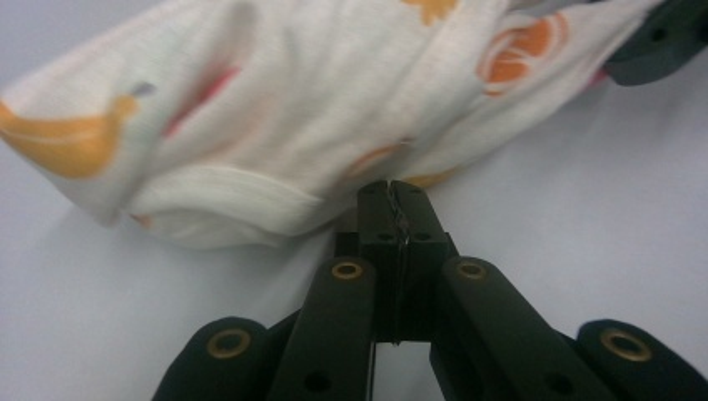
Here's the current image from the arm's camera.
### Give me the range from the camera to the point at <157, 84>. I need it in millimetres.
78

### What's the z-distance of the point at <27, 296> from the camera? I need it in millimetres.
121

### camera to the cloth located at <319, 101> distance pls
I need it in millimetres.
85

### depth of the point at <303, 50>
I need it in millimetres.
81

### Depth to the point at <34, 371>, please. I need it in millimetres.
111

